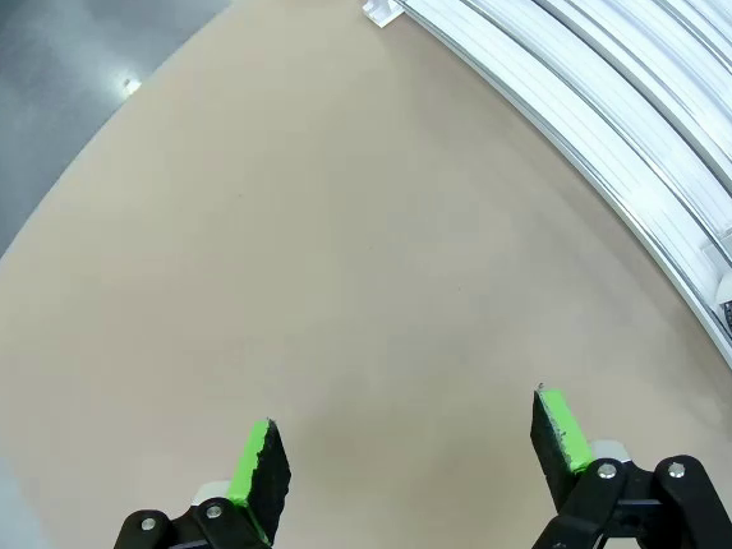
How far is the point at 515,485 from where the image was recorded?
225mm

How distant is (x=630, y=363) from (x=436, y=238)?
12.9 centimetres

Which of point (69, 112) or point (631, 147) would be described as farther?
point (69, 112)

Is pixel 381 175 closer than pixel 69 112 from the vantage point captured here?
Yes

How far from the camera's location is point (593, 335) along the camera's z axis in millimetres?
226

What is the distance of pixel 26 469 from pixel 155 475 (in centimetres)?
16.1

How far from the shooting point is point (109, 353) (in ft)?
0.950

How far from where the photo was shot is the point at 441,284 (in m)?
0.247

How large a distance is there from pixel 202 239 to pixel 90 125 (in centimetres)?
163.4

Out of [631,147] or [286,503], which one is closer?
[631,147]

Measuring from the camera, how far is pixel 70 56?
1.596m

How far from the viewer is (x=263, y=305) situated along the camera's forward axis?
268 millimetres

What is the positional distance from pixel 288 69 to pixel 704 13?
0.977ft

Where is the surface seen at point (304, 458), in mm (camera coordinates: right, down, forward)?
(-35, 106, 252)

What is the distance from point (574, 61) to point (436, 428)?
0.228 m

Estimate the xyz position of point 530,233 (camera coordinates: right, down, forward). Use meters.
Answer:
(0.089, -0.023, 0.240)

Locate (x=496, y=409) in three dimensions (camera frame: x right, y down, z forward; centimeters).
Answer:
(6.9, 7.2, 23.3)

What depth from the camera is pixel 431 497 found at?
9.22 inches

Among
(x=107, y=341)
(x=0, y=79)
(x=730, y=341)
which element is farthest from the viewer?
(x=0, y=79)

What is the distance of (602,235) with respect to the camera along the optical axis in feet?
0.757

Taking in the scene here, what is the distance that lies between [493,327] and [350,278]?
0.083 meters

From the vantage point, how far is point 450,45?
0.259 metres

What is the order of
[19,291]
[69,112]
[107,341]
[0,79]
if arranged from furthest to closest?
[0,79], [69,112], [19,291], [107,341]
